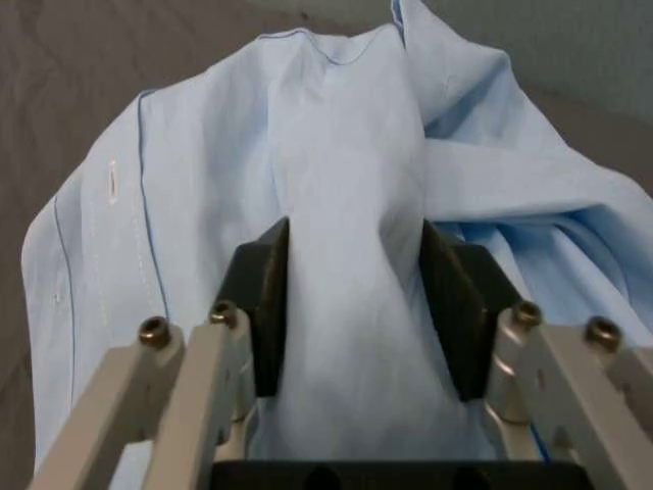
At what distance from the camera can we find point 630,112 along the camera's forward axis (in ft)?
1.042

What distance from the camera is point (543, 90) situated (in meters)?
0.331
